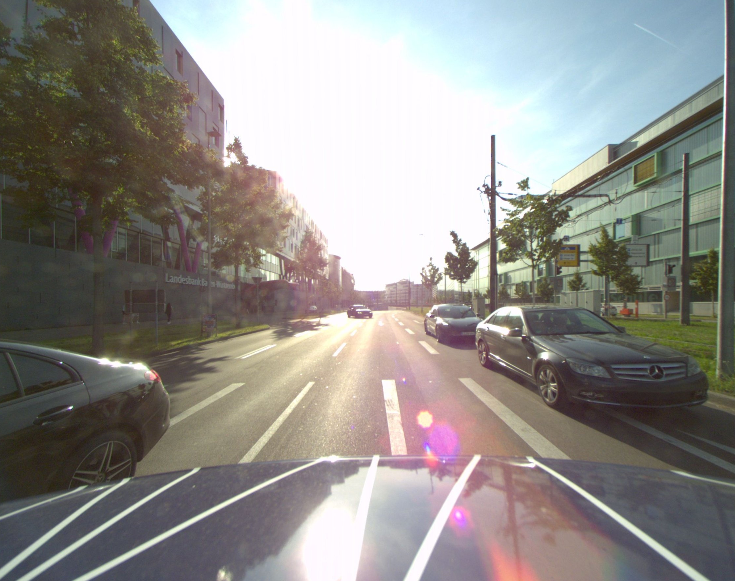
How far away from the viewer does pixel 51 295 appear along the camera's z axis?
18799 mm

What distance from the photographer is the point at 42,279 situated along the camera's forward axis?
18.3 metres

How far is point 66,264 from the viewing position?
19.8 m

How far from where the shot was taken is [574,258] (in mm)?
30416

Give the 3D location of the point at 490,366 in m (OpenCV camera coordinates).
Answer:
(2.74, 1.68, 6.44)

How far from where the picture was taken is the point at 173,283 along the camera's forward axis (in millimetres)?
29591

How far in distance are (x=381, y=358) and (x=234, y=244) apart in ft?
51.9

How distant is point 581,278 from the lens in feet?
156

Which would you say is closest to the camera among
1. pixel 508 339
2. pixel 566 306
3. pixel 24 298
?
pixel 508 339

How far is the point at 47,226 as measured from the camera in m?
10.9

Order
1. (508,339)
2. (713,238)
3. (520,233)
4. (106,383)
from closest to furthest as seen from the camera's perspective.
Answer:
(106,383), (508,339), (520,233), (713,238)

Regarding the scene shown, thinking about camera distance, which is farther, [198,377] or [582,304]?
[582,304]

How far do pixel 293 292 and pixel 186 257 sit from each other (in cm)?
3838

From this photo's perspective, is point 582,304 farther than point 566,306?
No

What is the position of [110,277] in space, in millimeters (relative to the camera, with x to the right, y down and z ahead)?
(-18935, -911, 22876)

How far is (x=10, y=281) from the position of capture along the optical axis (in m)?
16.8

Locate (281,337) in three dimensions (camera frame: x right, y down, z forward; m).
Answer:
(-4.49, 2.51, 15.84)

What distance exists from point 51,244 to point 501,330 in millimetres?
27984

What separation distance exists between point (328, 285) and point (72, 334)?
115 feet

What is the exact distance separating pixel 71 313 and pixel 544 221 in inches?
1081

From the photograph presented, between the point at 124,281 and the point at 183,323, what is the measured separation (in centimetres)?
513

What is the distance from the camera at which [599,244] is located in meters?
21.0

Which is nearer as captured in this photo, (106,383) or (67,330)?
(106,383)
